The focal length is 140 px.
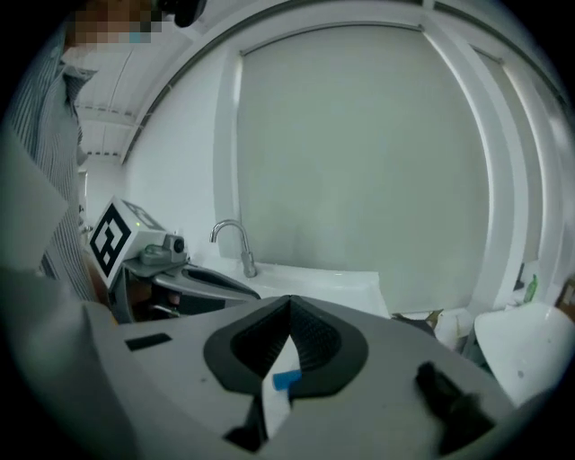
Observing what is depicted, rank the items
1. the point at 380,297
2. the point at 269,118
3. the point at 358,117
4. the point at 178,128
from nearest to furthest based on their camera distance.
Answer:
the point at 380,297 < the point at 358,117 < the point at 269,118 < the point at 178,128

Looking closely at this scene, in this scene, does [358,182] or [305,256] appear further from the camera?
[305,256]

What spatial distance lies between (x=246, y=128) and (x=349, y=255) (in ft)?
3.27

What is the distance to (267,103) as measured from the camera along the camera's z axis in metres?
0.68

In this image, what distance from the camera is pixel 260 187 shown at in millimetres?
780

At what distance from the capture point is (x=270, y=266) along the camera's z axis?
24.47 inches

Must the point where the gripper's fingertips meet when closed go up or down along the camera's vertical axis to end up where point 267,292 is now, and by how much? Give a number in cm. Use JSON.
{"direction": "down", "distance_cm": 18.8}

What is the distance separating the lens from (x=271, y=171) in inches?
29.10

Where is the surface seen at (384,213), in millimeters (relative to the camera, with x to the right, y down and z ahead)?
(458, -72, 569)

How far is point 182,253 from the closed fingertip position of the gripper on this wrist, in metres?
0.14

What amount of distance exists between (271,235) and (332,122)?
0.71 metres

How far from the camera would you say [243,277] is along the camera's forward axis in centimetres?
59.0

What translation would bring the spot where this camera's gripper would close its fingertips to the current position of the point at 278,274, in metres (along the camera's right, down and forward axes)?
(-0.038, 0.153, 0.481)

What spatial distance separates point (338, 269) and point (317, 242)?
7.20 inches

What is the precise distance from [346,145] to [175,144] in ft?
4.32

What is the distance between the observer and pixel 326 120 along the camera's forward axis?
586mm

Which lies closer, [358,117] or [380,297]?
[380,297]

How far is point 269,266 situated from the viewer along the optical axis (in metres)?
0.62

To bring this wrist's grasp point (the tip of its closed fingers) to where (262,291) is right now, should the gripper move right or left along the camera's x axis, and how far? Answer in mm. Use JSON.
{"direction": "left", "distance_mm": 93}

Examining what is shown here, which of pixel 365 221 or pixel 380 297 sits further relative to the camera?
pixel 365 221

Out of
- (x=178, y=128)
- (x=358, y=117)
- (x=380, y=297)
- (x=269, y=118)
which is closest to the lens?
(x=380, y=297)

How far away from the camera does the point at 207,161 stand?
68.7 cm

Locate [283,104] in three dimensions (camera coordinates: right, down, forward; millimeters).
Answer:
(-33, -738, 645)

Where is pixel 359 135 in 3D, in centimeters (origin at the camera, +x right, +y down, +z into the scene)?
(34.7, -45.7, 54.6)

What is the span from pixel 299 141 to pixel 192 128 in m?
0.81

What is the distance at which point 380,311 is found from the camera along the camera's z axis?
30.9cm

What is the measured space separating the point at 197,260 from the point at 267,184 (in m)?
0.67
